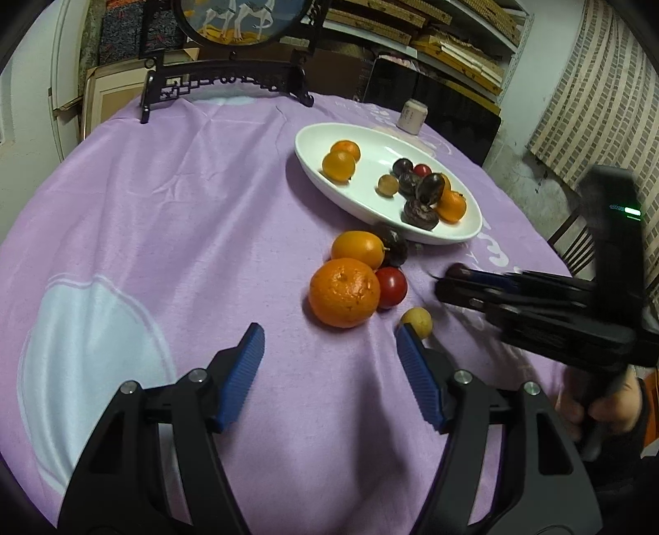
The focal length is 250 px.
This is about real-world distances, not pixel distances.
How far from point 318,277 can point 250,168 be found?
0.167 meters

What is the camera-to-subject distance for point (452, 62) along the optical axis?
0.967 meters

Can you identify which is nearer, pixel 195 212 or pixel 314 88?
pixel 195 212

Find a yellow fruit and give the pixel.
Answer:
(418, 321)

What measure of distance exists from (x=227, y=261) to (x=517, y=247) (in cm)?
41.2

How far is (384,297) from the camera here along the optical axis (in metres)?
0.169

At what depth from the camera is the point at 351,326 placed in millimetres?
152

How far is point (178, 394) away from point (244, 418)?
61 mm

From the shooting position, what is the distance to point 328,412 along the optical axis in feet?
0.404

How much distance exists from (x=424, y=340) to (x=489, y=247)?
20.7cm

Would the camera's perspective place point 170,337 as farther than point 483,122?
No

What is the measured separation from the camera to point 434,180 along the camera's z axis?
256 mm

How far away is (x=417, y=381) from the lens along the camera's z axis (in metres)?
0.086

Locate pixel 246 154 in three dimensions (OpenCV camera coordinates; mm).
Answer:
(-101, -130, 276)

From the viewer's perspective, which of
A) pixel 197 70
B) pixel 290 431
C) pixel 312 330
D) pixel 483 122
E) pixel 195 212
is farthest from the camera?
pixel 483 122

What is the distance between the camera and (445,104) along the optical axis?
112.2 centimetres

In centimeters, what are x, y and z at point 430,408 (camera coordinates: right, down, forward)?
(3.4, 4.9, 7.0)

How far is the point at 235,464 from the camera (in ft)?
0.292
